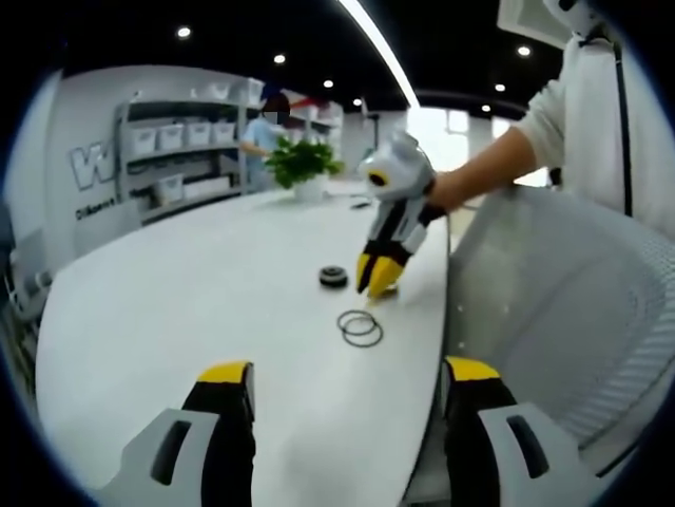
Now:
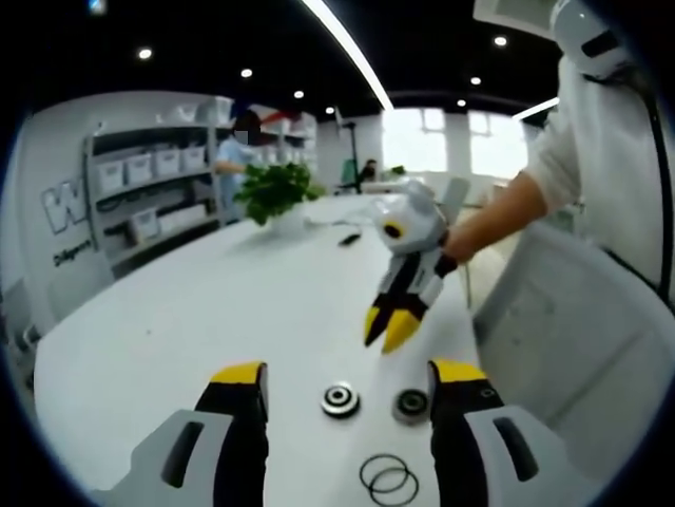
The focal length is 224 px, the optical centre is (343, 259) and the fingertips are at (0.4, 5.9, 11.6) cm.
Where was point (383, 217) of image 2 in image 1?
[367, 165]
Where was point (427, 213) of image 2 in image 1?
[413, 161]
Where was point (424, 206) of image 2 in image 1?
[408, 153]
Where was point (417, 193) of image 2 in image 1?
[401, 142]
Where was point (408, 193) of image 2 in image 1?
[392, 142]
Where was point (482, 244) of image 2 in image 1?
[470, 193]
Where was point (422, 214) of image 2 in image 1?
[407, 162]
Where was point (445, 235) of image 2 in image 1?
[431, 182]
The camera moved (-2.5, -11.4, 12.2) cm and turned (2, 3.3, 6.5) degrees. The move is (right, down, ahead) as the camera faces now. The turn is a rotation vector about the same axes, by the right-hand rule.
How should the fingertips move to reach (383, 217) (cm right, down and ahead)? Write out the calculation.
Match in image 1: (367, 165)
Lens distortion: too large to triangulate
Depth by eye ≈ 26.0 cm
Right of the camera ≈ 4.7 cm
Down from the camera ≈ -5.1 cm
From the fingertips = (right, down, depth) - fingertips = (4.7, -5.1, 26.0) - (0.4, 5.9, 11.6) = (4.3, -11.0, 14.4) cm
Between the fingers? no
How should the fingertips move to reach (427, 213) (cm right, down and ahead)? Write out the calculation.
Match in image 1: (413, 161)
Lens distortion: too large to triangulate
Depth by eye ≈ 24.2 cm
Right of the camera ≈ 9.7 cm
Down from the camera ≈ -5.3 cm
From the fingertips = (right, down, depth) - fingertips = (9.7, -5.3, 24.2) - (0.4, 5.9, 11.6) = (9.3, -11.2, 12.6) cm
Between the fingers? no
